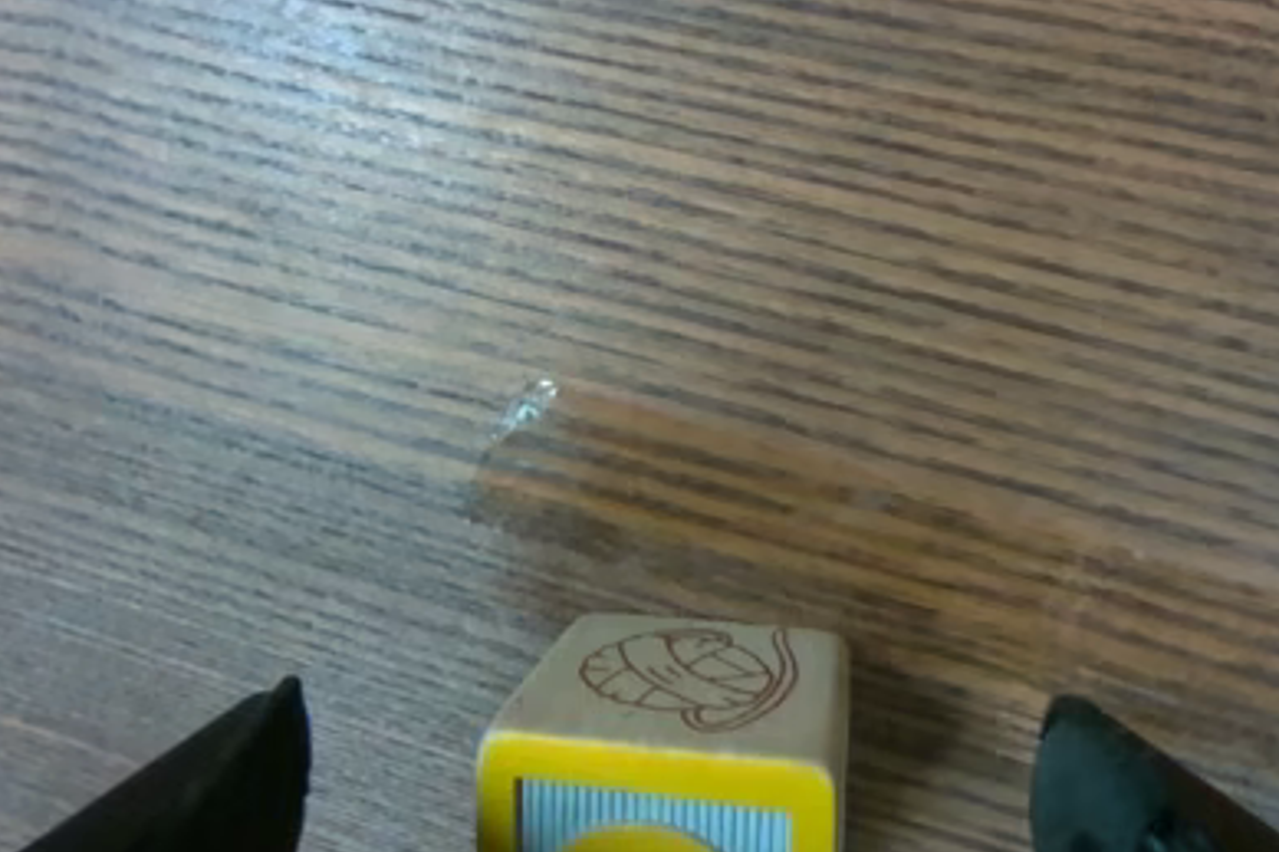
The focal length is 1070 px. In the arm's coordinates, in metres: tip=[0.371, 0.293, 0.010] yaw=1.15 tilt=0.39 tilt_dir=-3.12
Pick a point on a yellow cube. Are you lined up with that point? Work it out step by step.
Yellow cube: pixel (662, 764)
Going straight down, the gripper lands at: (668, 746)
Offset right in the image ≈ 0.002 m
Offset up in the image ≈ 0.004 m
Image right, in the arm's axes = (cos(yaw), sin(yaw)) = (cos(1.15), sin(1.15)) = (0.408, 0.913)
Image up, in the arm's axes = (-sin(yaw), cos(yaw)) = (-0.913, 0.408)
Move = offset right × image right + offset up × image up = 0.002 × (0.408, 0.913) + 0.004 × (-0.913, 0.408) = (-0.003, 0.003) m
Target = tip + move = (0.371, 0.293) + (-0.003, 0.003) = (0.368, 0.296) m
Distance to move = √((-0.003)² + 0.003²) = 0.004 m
Lined up (within 0.02 m)? 0.004 < 0.02, so yes
